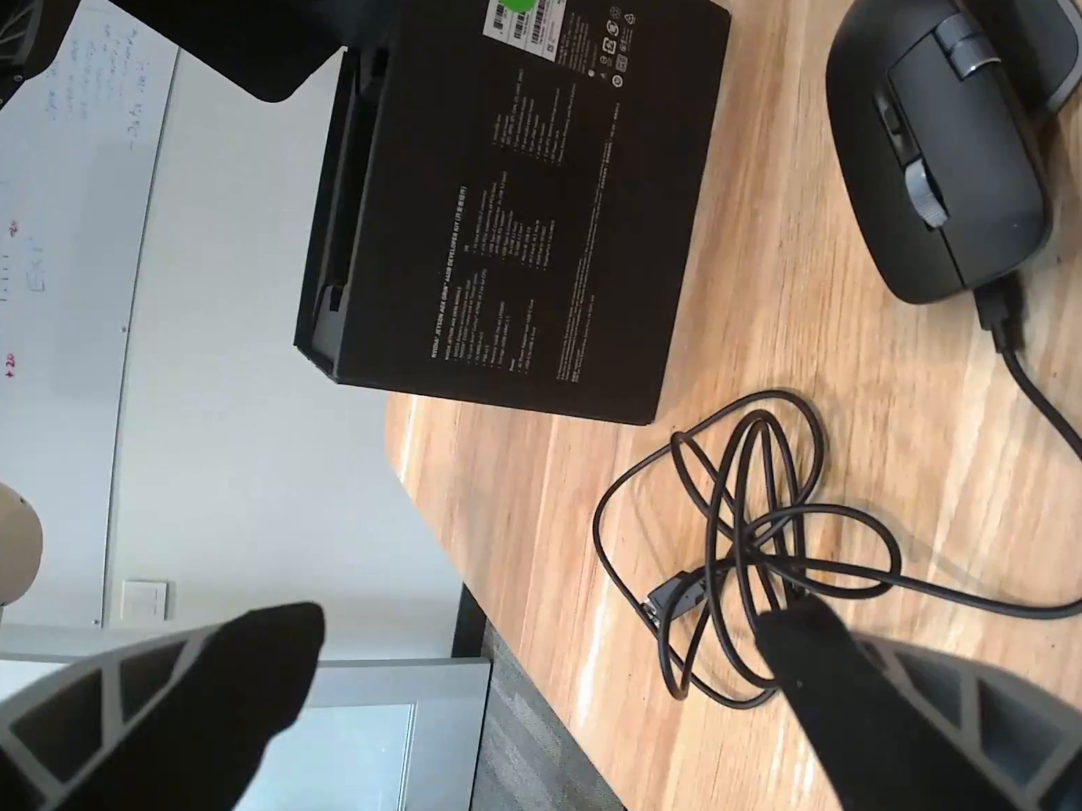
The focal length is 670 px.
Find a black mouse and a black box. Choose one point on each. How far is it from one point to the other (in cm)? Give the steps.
Black mouse: pixel (940, 161), depth: about 16.7 cm
Black box: pixel (510, 180), depth: about 27.7 cm
Gap across the image: about 12.3 cm
Depth gap = 27.7 - 16.7 = 11.0 cm
Total distance = sqrt(gap across the image^2 + depth gap^2) = sqrt(12.3^2 + 11.0^2) = 16.5 cm
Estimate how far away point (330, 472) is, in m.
2.102
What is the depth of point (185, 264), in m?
1.852
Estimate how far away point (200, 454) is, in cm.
193.5
